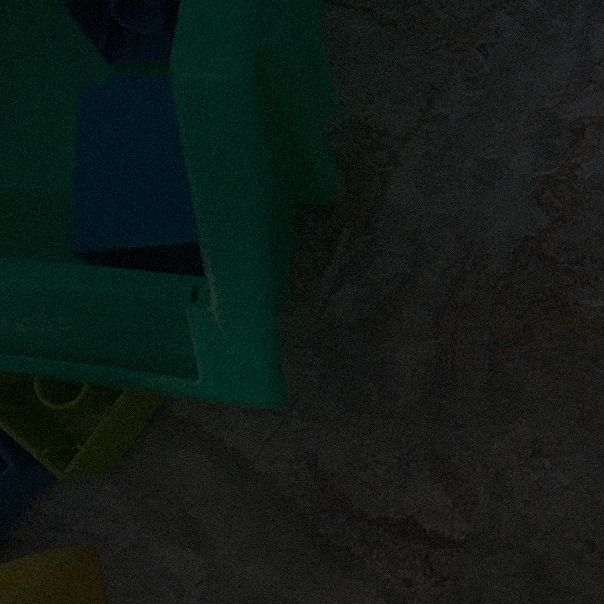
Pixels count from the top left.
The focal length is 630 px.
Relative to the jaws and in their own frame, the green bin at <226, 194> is 0.02 meters to the left, 0.05 meters up and 0.02 meters forward.
